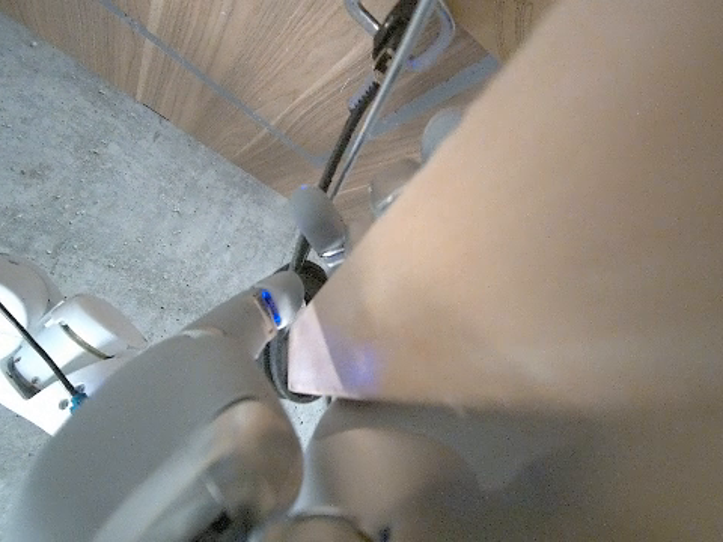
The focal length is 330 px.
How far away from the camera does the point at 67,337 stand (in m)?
0.279

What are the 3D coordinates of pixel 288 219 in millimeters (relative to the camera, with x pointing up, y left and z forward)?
(114, 173, 820)

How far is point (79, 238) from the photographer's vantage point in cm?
60.1

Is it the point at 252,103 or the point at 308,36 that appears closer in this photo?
the point at 308,36

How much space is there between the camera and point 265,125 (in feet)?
1.816

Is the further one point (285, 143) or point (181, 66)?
point (285, 143)

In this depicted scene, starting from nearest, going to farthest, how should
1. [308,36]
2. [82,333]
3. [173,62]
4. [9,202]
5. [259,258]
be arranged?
[82,333] → [308,36] → [173,62] → [9,202] → [259,258]

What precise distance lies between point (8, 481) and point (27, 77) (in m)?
0.582

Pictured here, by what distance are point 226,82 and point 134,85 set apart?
0.739ft

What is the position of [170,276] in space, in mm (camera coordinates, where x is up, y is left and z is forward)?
(-10, 369, 678)

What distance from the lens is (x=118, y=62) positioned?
0.552m

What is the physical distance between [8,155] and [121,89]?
19.4 cm

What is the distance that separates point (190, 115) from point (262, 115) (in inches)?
7.00

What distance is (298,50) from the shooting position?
0.385 meters

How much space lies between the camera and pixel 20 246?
0.561m

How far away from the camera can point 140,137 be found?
65.2cm

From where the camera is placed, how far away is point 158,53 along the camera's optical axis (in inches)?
19.37

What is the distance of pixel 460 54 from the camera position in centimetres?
31.3

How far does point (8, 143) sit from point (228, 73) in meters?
0.379

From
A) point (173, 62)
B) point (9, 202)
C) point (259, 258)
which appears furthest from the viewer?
point (259, 258)

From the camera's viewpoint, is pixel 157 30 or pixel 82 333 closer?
pixel 82 333

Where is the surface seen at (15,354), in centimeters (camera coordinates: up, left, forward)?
(-6.0, 26.5, 27.3)

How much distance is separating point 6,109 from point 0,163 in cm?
7.8
